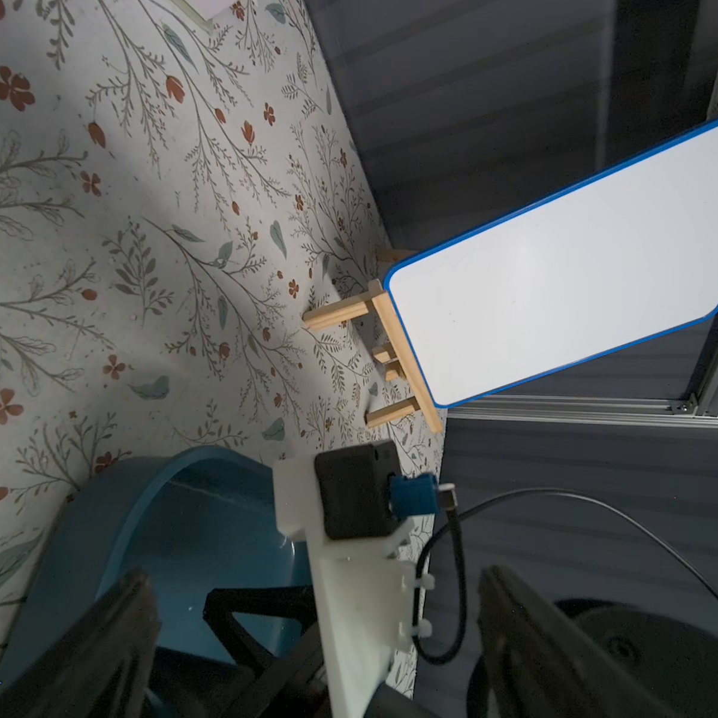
The TCP must translate sideways to align with the easel, by 5.5 cm right.
The fingertips would draw level with the easel after a forward move of 29.1 cm.
